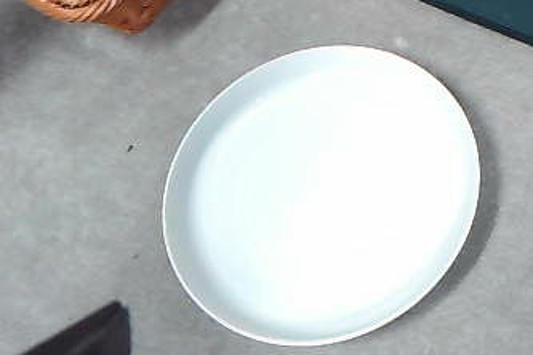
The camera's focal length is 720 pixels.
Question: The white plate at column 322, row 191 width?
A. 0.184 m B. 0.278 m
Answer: A

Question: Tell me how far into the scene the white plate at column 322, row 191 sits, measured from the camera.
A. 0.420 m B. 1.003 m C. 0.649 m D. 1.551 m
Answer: A

